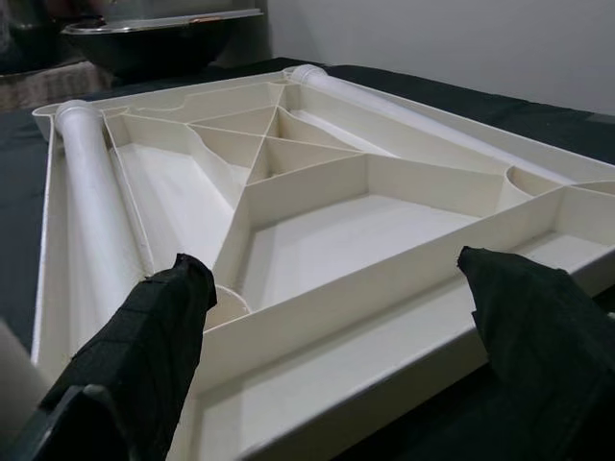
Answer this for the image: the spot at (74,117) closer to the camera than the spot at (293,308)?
no
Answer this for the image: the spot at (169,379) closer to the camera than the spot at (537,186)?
yes
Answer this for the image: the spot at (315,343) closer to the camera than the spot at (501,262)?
no
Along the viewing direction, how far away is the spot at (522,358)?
Roughly 3.1 in.
